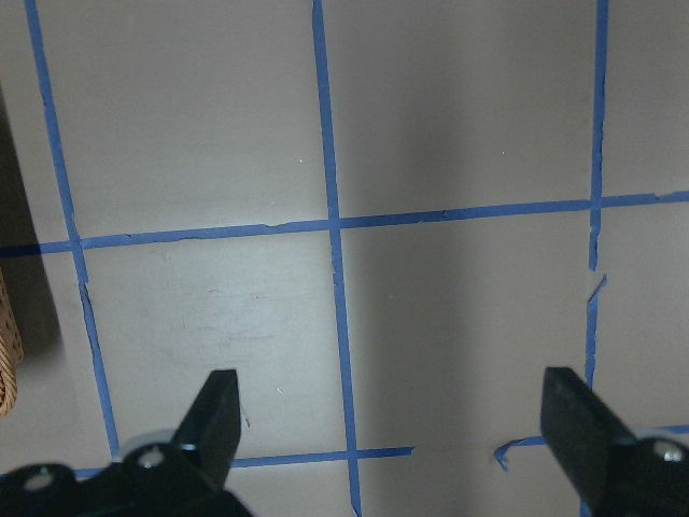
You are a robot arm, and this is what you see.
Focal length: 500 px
<question>From where this photo was taken, how far away is the spot at pixel (47, 307) (cm)?</question>
<answer>46 cm.</answer>
<question>distance camera the spot at pixel (584, 220)
Report lengths in cm.</question>
<answer>Estimated at 45 cm.</answer>
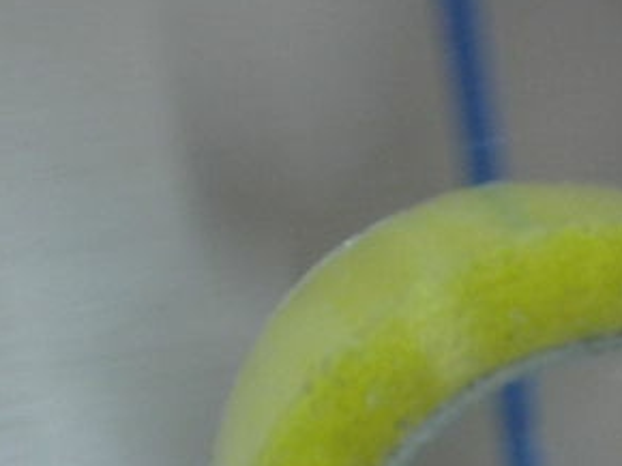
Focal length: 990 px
<question>From where this photo was taken, how far away is the spot at pixel (50, 63) (cm)?</question>
<answer>25 cm.</answer>
<question>distance camera the spot at pixel (282, 269)
Report lengths in cm.</question>
<answer>Estimated at 26 cm.</answer>
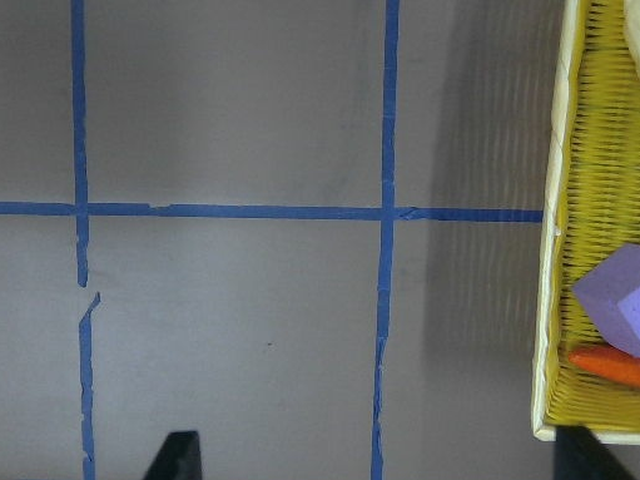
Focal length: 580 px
<question>From where this photo was taken, how far away is the spot at pixel (480, 389) (cm)?</question>
<answer>48 cm.</answer>
<question>distance camera the spot at pixel (263, 272)
Report lengths in cm.</question>
<answer>Estimated at 47 cm.</answer>
